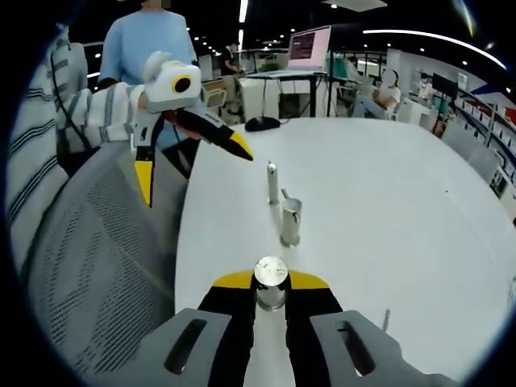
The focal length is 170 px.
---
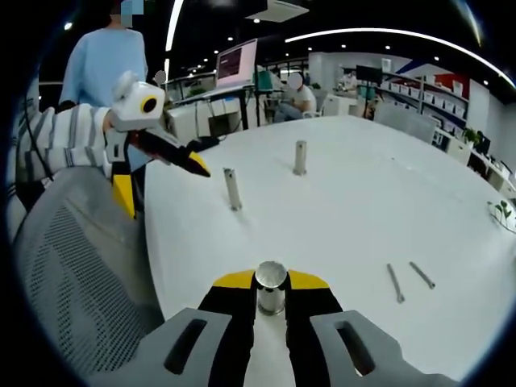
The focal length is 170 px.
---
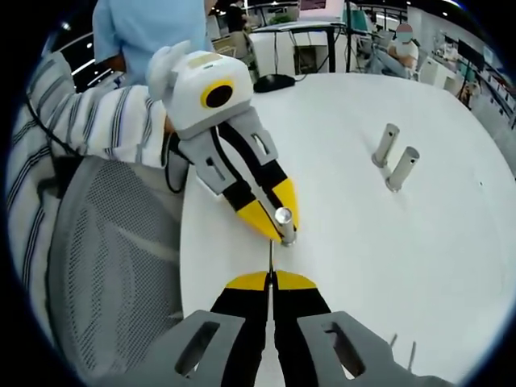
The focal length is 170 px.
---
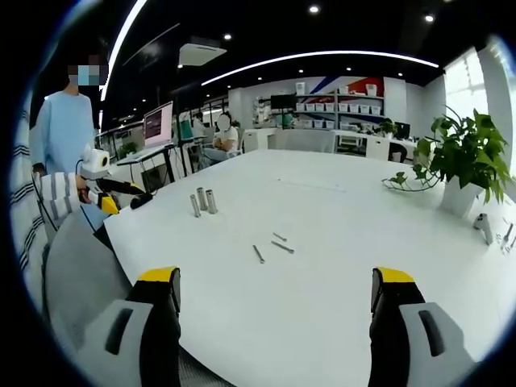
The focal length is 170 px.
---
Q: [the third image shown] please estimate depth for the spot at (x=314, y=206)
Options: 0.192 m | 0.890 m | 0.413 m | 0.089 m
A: 0.192 m
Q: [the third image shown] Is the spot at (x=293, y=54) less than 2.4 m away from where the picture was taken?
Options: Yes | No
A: Yes
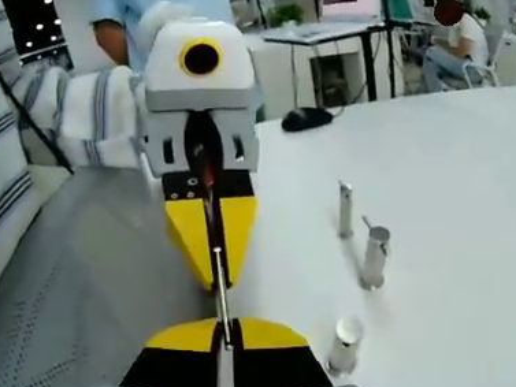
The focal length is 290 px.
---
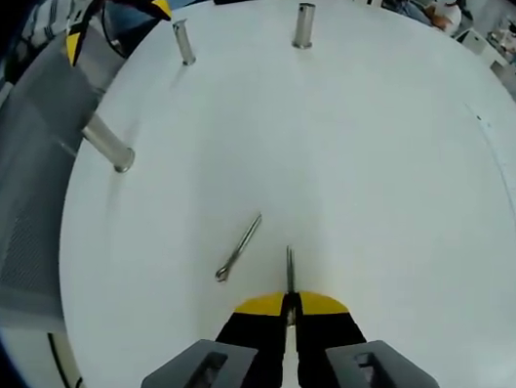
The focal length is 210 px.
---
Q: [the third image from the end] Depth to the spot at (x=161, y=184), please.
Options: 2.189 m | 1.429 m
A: 2.189 m
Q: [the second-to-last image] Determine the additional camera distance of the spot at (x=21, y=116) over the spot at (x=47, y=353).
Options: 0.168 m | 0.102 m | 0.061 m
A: 0.061 m
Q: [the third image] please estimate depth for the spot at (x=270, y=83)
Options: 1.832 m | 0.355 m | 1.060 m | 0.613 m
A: 0.355 m
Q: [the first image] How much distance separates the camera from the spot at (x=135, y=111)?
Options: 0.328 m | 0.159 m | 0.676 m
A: 0.159 m
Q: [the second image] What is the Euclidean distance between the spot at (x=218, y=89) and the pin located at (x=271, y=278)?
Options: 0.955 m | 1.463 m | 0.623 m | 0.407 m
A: 0.955 m
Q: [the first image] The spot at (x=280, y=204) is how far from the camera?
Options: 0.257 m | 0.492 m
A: 0.257 m
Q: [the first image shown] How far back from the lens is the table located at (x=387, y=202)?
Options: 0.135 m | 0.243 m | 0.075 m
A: 0.243 m
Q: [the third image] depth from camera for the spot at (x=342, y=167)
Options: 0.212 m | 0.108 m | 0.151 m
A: 0.212 m
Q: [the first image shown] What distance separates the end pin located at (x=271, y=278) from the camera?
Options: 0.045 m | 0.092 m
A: 0.092 m
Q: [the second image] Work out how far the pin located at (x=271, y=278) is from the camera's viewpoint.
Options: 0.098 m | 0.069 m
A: 0.098 m
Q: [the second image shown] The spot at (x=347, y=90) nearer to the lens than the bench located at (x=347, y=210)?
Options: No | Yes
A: No
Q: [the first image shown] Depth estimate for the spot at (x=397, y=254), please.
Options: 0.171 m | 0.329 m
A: 0.171 m
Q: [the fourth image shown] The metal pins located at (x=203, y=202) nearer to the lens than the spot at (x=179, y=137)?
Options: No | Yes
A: Yes
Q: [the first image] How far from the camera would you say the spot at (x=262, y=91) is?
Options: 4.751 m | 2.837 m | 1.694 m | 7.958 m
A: 1.694 m
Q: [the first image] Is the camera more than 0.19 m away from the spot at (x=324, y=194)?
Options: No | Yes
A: Yes
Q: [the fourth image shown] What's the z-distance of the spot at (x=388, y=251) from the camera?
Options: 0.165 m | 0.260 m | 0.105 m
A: 0.260 m
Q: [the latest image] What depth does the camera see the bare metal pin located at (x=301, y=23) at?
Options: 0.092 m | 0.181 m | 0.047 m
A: 0.181 m
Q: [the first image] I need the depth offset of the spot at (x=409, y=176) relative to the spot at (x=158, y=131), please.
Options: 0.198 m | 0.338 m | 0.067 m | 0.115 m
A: 0.115 m
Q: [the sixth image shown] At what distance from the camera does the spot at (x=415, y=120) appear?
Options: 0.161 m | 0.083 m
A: 0.161 m
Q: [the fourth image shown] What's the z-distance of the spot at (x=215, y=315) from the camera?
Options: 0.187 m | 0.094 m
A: 0.187 m
